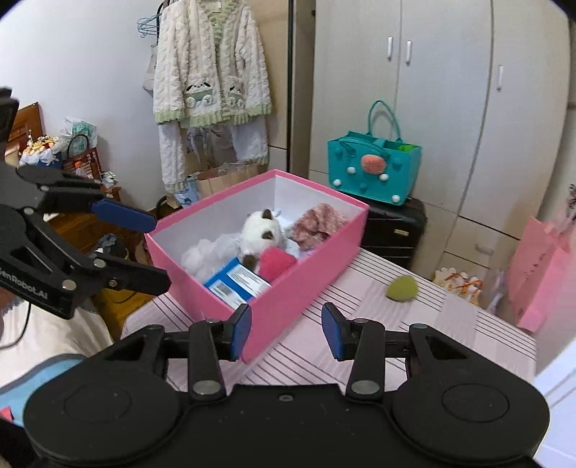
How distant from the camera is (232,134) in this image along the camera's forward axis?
1.307 meters

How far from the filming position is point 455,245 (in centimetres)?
101.9

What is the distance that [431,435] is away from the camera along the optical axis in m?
0.036

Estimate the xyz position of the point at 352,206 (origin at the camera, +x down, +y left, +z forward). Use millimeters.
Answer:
(-75, -113, 439)

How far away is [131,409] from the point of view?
4.3cm

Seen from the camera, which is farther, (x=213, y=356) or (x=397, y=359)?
(x=397, y=359)

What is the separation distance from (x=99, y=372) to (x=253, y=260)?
1.288 ft

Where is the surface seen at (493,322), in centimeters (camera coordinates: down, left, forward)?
(12.7, -37.3, 36.1)

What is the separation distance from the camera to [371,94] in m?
0.887

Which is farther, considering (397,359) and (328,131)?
(328,131)

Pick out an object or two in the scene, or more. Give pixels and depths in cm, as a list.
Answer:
- teal felt bag (373, 169): 84.5 cm
- red-pink plush (275, 263): 41.4 cm
- hanging white garment (212, 72): 92.4 cm
- green soft ball (402, 288): 39.5 cm
- blue-white packet (238, 283): 39.7 cm
- pink box (299, 288): 33.6 cm

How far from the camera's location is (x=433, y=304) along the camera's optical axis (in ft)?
1.314

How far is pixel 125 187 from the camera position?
1.454 metres

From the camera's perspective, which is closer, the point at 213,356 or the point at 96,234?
the point at 213,356

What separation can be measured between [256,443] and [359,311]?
37.5 cm

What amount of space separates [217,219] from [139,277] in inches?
12.61

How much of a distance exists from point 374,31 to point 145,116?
4.437ft

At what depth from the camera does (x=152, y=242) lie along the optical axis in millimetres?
331
